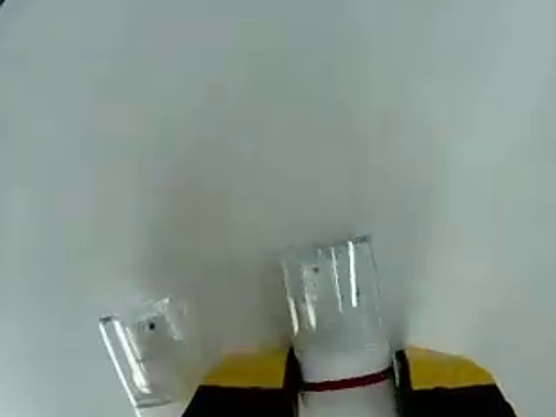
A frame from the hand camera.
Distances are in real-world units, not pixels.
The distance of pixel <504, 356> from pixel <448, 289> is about 4 centimetres.
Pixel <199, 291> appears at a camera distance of 14 centimetres.
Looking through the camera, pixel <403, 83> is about 13 centimetres away.
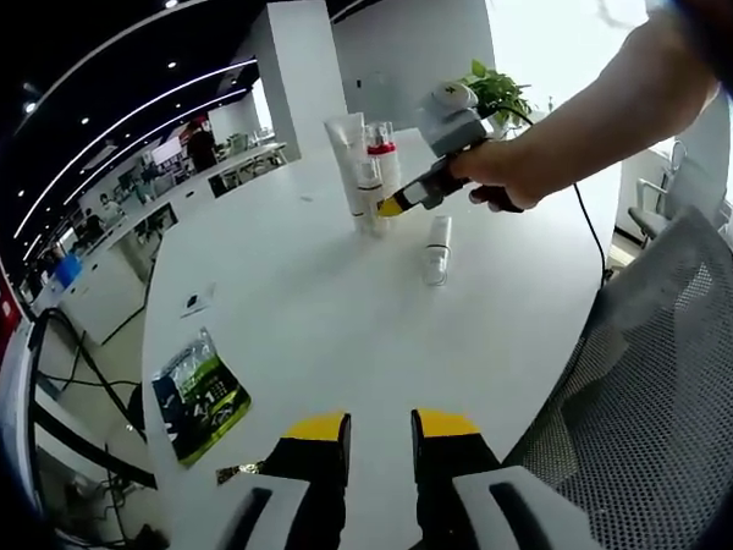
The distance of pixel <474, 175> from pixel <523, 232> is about 17 centimetres.
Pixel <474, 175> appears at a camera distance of 23 centimetres.
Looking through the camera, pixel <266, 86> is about 223 centimetres away.
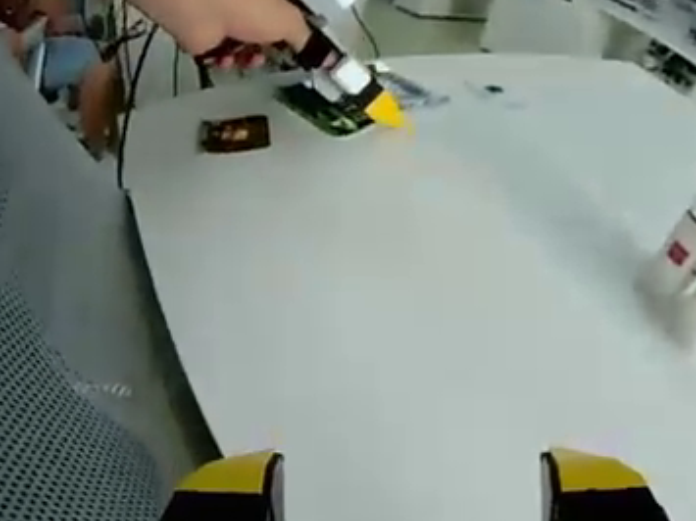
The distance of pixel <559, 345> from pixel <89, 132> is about 165 centimetres.
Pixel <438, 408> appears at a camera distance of 20 centimetres.
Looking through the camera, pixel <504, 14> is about 245 centimetres away.
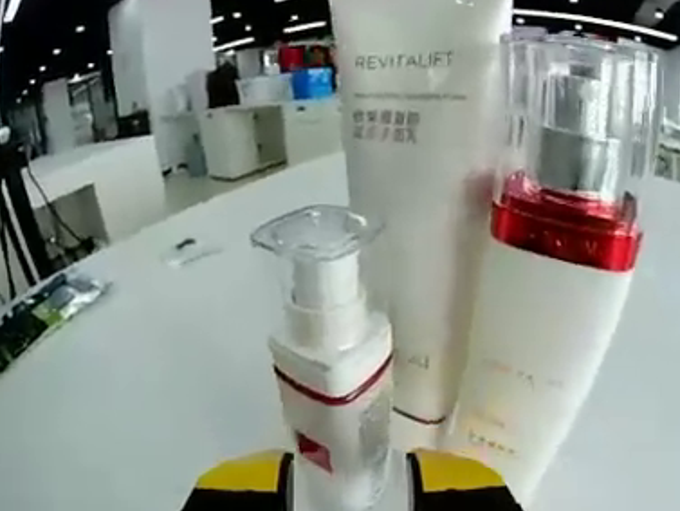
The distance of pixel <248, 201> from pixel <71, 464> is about 42 centimetres.
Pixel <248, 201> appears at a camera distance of 53 centimetres.
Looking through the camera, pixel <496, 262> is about 9 centimetres away.
